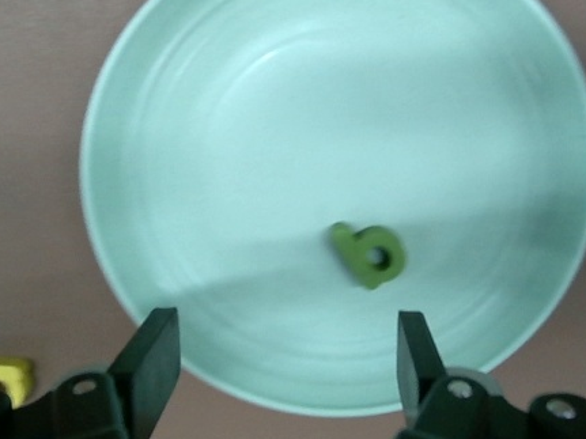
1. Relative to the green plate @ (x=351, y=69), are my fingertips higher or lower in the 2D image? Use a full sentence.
The fingertips are lower in the 2D image.
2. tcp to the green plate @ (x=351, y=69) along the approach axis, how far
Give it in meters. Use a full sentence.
To be level with the green plate @ (x=351, y=69), the gripper must still advance 0.059 meters.
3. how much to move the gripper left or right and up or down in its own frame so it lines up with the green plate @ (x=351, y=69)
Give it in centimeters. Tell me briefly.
It's 2.2 centimeters to the right and 8.3 centimeters up.
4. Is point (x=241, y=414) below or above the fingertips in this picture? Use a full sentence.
Point (x=241, y=414) appears below the fingertips in the picture.
